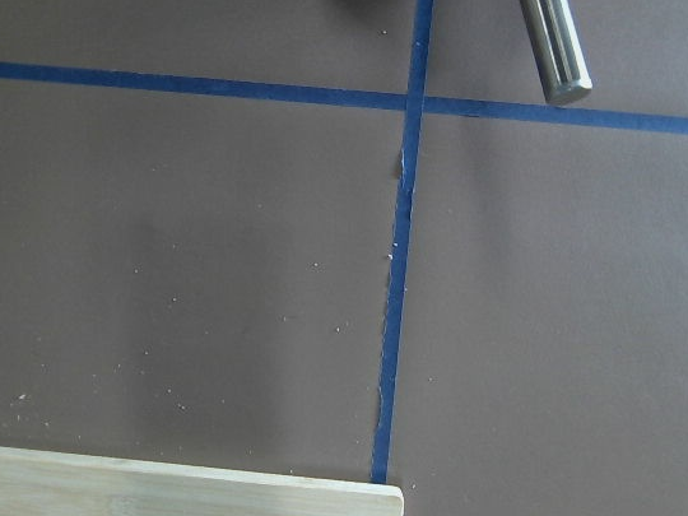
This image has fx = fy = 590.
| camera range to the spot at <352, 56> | 36.9 centimetres. |
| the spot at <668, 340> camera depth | 37.2 centimetres. |
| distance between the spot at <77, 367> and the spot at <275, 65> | 23.0 centimetres. |
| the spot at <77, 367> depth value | 37.2 centimetres. |
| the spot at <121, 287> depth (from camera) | 37.2 centimetres. |
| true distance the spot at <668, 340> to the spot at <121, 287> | 34.6 centimetres. |
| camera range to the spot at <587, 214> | 37.0 centimetres. |
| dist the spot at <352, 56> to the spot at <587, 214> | 17.6 centimetres. |
